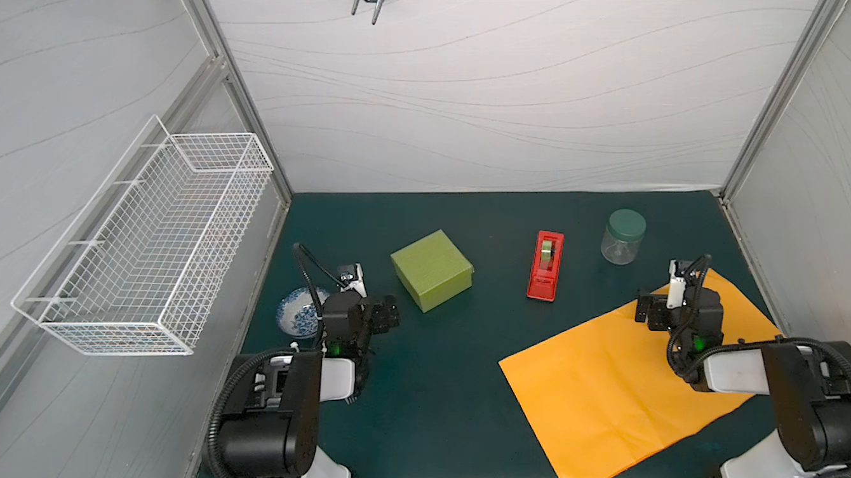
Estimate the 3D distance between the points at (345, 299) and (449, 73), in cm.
53.9
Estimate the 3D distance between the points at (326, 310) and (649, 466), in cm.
60.6
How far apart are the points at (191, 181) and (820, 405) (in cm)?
96.4
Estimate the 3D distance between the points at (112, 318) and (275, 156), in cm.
61.6
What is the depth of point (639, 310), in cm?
90.9
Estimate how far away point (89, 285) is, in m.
0.62
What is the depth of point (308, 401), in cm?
48.4
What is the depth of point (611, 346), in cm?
99.4
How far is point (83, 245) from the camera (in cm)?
61.8
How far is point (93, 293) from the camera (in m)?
0.62
